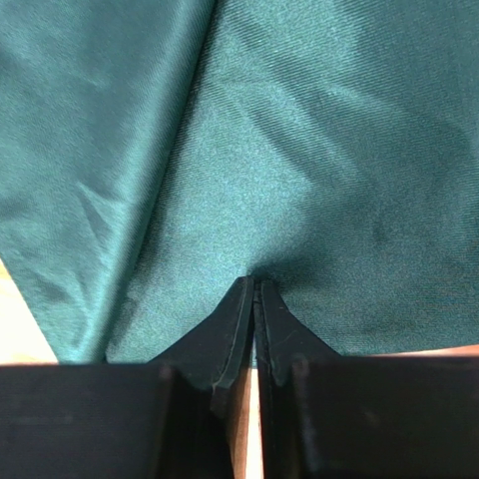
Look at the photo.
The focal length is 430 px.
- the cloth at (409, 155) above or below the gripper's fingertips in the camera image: above
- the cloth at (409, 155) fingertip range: 6.8 cm
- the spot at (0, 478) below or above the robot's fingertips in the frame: below
